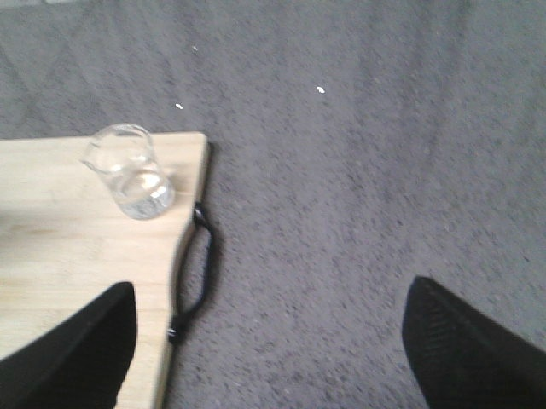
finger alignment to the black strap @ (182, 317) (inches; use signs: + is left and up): +2.4, -4.2
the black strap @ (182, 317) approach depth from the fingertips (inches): 5.5
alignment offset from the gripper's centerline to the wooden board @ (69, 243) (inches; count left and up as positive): +6.3, -3.1
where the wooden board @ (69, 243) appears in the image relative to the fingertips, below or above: above
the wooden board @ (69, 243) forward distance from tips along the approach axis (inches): 7.8
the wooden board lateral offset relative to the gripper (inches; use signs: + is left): +6.3
